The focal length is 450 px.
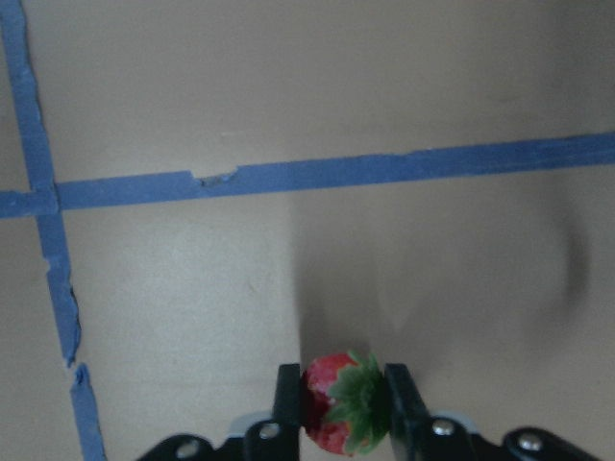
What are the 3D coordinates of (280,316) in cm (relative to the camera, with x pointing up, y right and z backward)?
(-3.1, -1.0, -16.3)

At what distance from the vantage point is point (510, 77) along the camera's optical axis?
0.14m

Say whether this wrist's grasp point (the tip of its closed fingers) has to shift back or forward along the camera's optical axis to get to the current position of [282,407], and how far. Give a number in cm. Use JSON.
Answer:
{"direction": "back", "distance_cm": 3.3}

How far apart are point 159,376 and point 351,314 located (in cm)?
7.7

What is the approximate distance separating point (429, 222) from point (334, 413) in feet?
0.23

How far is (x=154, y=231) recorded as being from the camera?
160mm

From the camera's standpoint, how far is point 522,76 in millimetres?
143

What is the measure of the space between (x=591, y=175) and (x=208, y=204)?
0.13 meters

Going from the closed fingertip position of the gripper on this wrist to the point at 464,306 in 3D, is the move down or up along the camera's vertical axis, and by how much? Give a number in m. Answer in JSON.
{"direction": "up", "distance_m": 0.031}

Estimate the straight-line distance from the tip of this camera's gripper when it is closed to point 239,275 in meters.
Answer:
0.06

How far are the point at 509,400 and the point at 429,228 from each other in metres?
0.07

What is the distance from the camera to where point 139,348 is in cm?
16.9

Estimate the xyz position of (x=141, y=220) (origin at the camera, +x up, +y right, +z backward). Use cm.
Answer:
(0.4, -6.0, -16.0)

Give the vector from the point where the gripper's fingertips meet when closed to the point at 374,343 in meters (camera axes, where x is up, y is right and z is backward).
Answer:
(0.017, 0.012, -0.002)

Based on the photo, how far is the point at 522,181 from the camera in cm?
14.9

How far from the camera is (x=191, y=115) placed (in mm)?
152

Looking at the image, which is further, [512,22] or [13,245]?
[13,245]

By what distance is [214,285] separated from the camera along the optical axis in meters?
0.16

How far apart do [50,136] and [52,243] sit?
0.04 metres

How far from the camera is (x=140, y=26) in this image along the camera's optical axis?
0.15m

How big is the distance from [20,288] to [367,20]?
157 millimetres

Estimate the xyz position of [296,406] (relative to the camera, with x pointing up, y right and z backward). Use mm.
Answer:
(-50, -4, -128)

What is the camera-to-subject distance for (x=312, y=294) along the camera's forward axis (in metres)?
0.16

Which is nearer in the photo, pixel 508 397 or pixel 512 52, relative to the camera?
pixel 512 52

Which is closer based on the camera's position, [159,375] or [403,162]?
[403,162]
